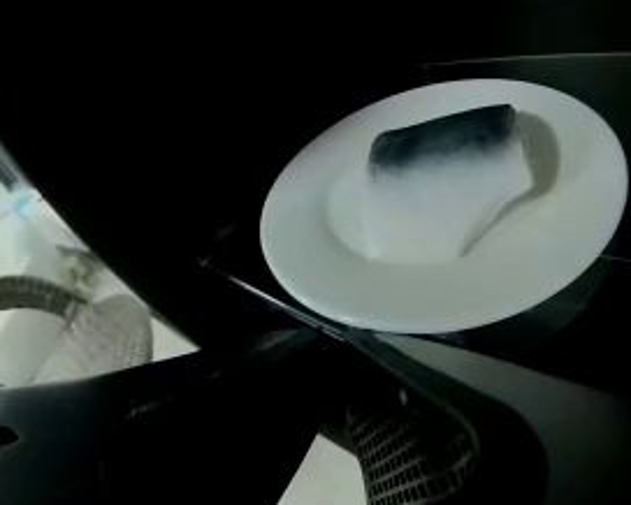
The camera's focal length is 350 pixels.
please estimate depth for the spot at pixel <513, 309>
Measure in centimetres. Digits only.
10.5

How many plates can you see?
One

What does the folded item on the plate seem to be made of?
Cloth, by the look of it

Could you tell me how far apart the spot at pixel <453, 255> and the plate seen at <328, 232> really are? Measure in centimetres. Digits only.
5.2

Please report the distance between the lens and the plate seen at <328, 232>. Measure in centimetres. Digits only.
14.8

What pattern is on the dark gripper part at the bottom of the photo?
A grid of small rectangles

